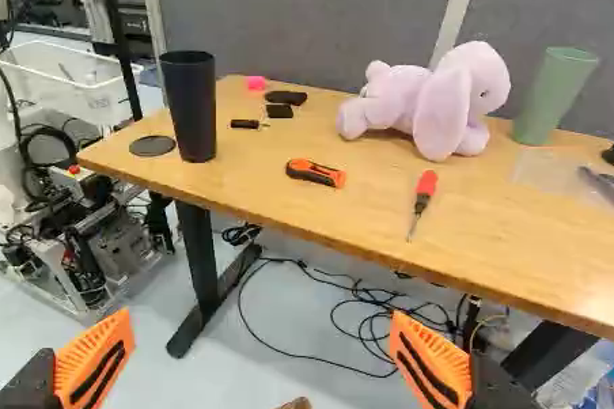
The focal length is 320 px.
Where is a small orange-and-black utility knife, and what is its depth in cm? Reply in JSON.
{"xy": [300, 170], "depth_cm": 55.2}
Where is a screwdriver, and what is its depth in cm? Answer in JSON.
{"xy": [425, 190], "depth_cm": 50.4}
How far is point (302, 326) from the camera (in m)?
1.171
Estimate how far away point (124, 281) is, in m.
1.179
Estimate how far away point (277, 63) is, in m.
0.960
